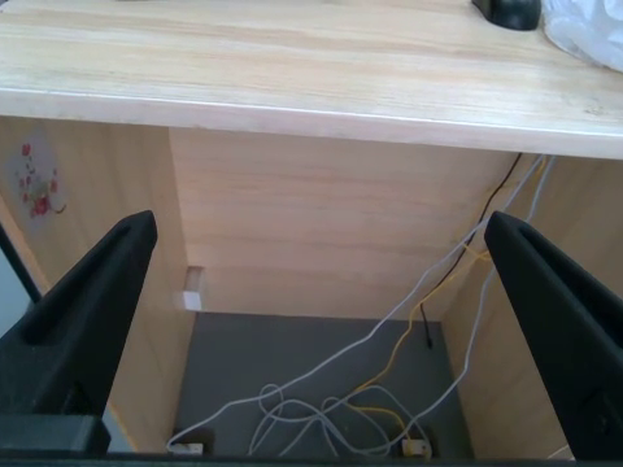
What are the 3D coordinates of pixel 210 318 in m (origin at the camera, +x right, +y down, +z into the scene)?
(-0.282, 0.240, 1.170)

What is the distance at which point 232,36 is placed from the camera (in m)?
0.33

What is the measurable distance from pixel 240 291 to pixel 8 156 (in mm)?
826

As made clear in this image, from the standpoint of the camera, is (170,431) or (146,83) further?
(170,431)

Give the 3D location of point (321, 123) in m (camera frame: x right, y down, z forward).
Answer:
(0.005, -0.066, 0.264)

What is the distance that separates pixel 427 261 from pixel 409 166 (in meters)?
0.30

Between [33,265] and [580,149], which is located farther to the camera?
[33,265]

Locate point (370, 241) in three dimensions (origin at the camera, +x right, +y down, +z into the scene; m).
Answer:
(0.137, 0.024, 1.024)

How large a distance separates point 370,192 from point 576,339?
0.83 meters

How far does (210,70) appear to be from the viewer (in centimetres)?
28.7

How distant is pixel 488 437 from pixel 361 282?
18.14 inches

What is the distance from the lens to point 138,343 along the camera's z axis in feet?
2.21

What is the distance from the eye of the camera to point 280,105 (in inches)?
10.27

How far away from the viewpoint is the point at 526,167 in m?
0.85

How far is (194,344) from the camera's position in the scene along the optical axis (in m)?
1.12

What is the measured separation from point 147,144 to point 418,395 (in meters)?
0.90

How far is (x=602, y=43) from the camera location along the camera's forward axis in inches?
13.74

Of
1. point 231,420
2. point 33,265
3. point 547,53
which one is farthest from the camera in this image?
point 231,420

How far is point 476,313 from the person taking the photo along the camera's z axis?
105.6 centimetres

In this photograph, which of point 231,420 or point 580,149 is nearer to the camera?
point 580,149

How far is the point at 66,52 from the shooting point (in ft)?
0.94

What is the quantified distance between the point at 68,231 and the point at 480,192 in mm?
788

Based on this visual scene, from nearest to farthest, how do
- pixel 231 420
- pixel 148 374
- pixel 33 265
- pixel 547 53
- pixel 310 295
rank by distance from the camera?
pixel 547 53 < pixel 33 265 < pixel 148 374 < pixel 231 420 < pixel 310 295
